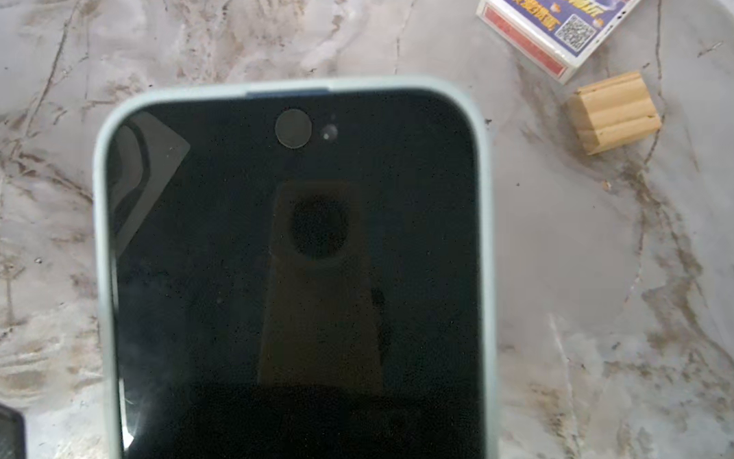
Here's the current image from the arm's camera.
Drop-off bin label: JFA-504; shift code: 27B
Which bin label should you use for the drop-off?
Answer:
JFA-504
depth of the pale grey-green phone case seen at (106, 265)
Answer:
From where the picture was taken, the pale grey-green phone case seen at (106, 265) is about 80 millimetres away.
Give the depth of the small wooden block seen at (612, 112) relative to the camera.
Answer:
Measured from the camera, the small wooden block seen at (612, 112) is 241 millimetres away.
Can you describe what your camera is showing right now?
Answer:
I'm looking down at a marbled surface with a phone in a case lying on it, its screen dark and reflective. To the right of the phone there is a small wooden block, and part of a printed box with a QR code shows at the top edge.
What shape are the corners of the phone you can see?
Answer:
Rounded.
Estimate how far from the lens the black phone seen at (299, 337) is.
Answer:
The black phone seen at (299, 337) lies at roughly 85 millimetres from the camera.
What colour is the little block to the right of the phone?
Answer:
It is a light yellowish tan.
